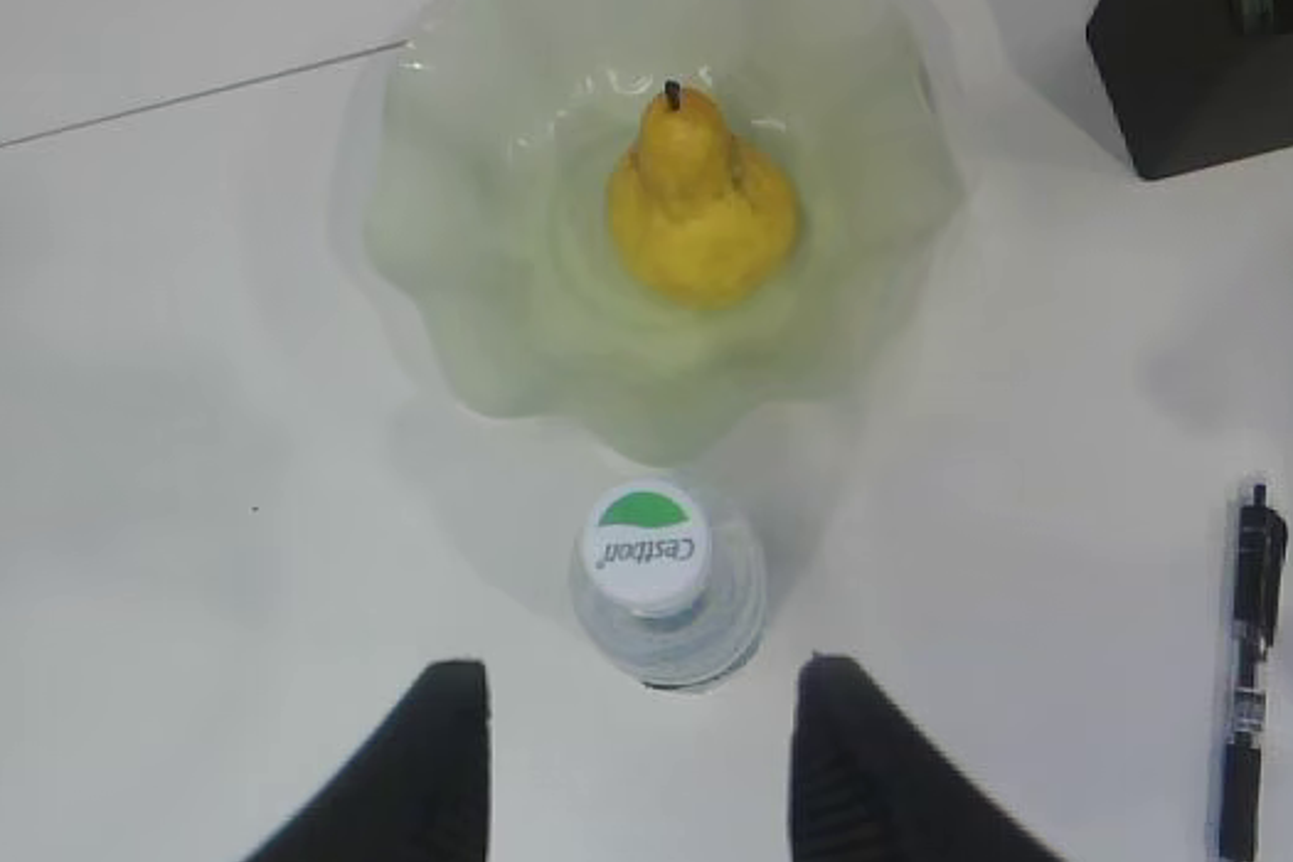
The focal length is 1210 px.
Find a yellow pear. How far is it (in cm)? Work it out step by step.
Position in the image: (703, 210)
Edges: (633, 148), (764, 279)
Apparent size = sqrt((764 - 633)^2 + (279 - 148)^2) = 185 px
Physical size ≈ 7.0 cm
Depth = focal length * physical size / apparent size = 1210 * 7.0 / 185 = 45.8 cm
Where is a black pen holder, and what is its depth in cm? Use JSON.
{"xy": [1208, 92], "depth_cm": 41.9}
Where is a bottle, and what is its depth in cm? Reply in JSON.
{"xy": [666, 567], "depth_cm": 28.9}
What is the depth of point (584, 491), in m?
0.477
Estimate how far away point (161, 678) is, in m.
0.477
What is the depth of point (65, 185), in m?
0.536
